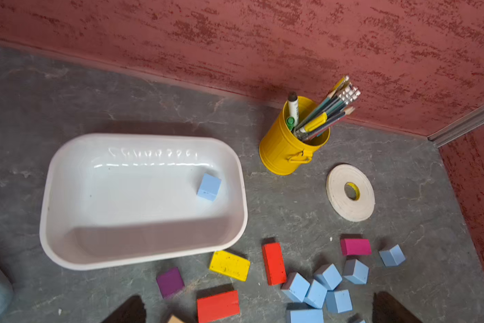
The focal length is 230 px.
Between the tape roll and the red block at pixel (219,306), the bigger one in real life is the tape roll.
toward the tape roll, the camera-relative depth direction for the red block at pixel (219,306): farther
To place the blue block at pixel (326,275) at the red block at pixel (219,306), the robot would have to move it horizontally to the left in the image.
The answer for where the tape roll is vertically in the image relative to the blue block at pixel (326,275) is up.
